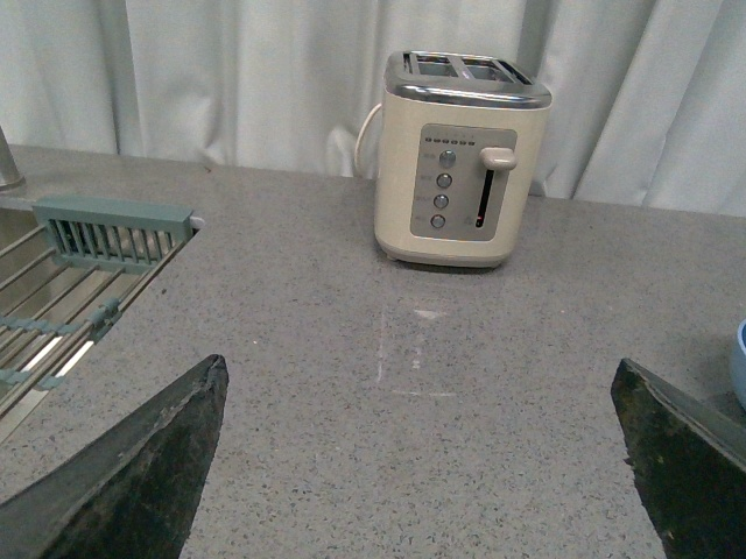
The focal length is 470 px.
Estimate how much forward motion is left before the fingertips draw even with the toaster at column 464, row 117. In inches, please.
Answer:
13.2 inches forward.
What's the lateral misalignment of the toaster at column 464, row 117 relative to the jaws (inches)?
Answer:
Close to 2.7 inches right.
Find the left/right offset of the blue bowl at column 739, row 348 relative to the tips of the gripper. In inches, please.
Answer:
Should be 10.3 inches right.
How far forward, along the gripper's axis, is the blue bowl at column 739, row 348 from the tips of the jaws (inches)?
Answer:
The blue bowl at column 739, row 348: 7.6 inches.
